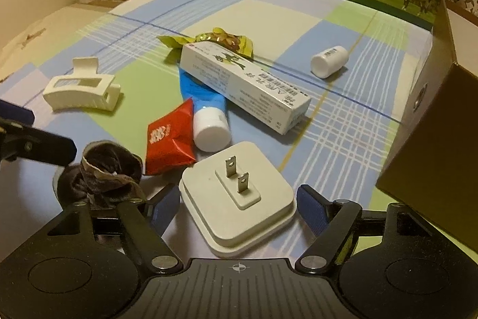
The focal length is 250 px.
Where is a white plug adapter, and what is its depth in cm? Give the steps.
Location: (219, 198)
Opposite edges: (215, 154), (263, 240)
Span in pixels = √((263 - 215)² + (240 - 154)²) = 98 px
Actual span ≈ 5.6 cm
Depth = focal length × actual span / span in pixels = 250 × 5.6 / 98 = 14.3 cm
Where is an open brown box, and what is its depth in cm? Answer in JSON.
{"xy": [443, 138], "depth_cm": 11.8}
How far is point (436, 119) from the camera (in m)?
0.116
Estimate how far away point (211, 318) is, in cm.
3.9
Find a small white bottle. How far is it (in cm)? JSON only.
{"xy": [329, 60], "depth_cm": 25.3}
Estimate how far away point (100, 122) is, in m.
0.220
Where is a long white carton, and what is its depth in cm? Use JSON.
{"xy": [242, 83], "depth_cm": 20.8}
